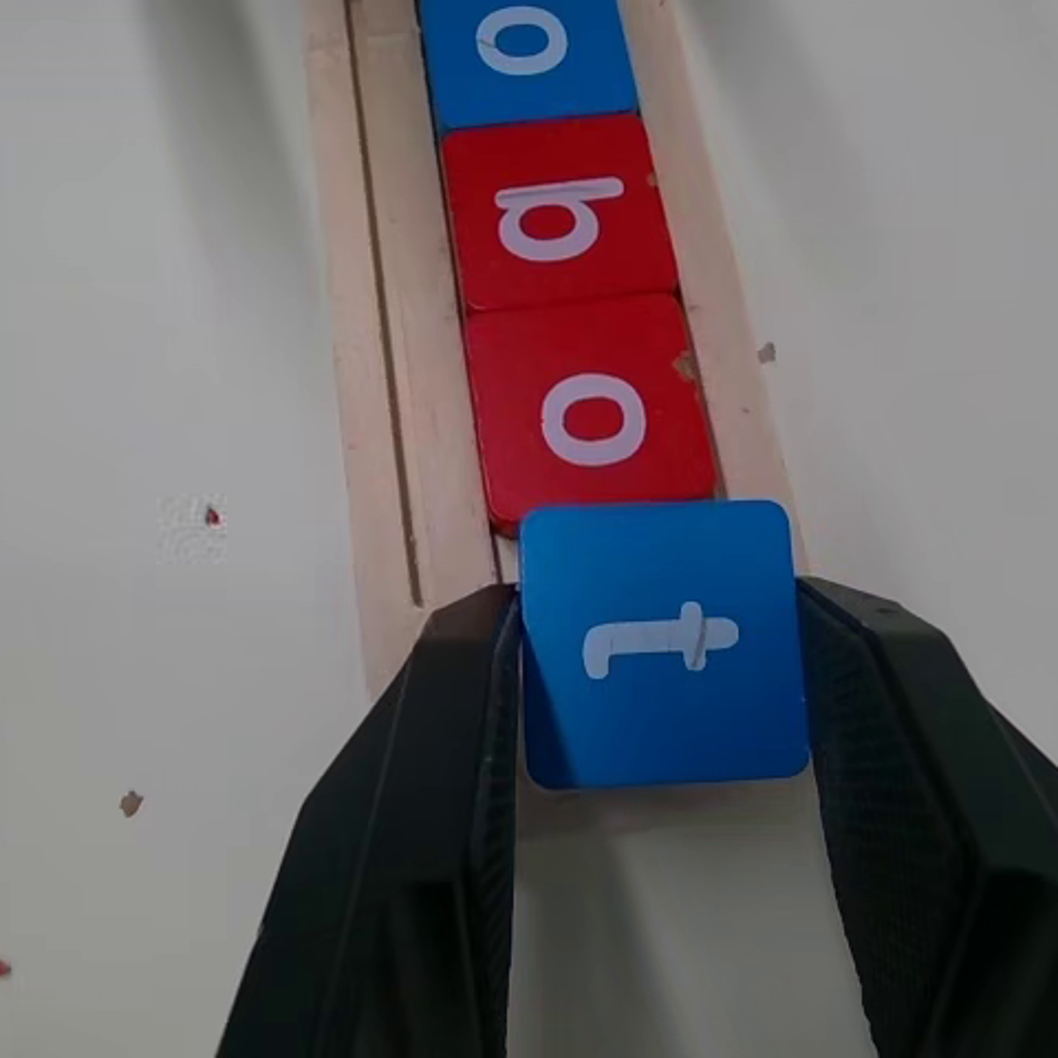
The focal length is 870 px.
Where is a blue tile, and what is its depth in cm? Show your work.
Location: (660, 618)
Endpoints: (658, 506), (668, 784)
Size in pixels = sqrt((668 - 658)^2 + (784 - 506)^2) = 278 px
Actual size ≈ 2.8 cm
Depth = focal length * actual size / size in pixels = 870 * 2.8 / 278 = 8.8 cm
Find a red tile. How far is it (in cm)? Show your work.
Location: (552, 199)
Endpoints: (452, 223), (660, 200)
Size in pixels = sqrt((660 - 452)^2 + (223 - 200)^2) = 209 px
Actual size ≈ 2.7 cm
Depth = focal length * actual size / size in pixels = 870 * 2.7 / 209 = 11.2 cm
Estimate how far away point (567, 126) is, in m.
0.12
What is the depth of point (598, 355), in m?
0.11
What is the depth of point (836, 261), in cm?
13.0
